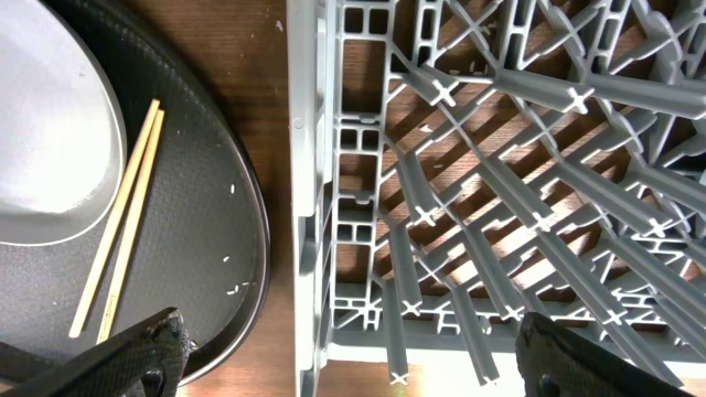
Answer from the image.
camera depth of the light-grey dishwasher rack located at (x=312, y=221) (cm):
17.1
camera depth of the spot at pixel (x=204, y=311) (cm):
30.8
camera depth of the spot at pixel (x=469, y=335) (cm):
23.5
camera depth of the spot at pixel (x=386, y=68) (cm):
20.7
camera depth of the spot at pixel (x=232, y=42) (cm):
22.3
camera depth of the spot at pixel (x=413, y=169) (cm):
20.8
